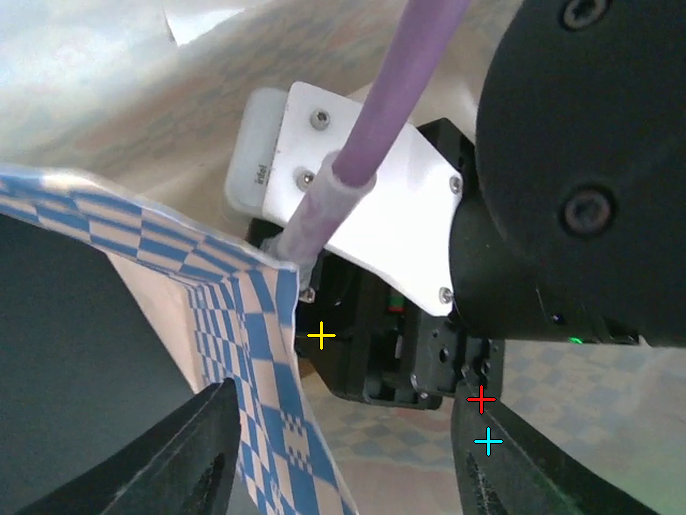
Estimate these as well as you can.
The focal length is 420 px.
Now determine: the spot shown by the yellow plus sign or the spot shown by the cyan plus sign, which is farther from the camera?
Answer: The spot shown by the yellow plus sign.
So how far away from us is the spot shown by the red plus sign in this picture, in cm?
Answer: Roughly 8.1 cm.
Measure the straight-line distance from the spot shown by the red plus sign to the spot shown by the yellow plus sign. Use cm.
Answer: Roughly 9.8 cm.
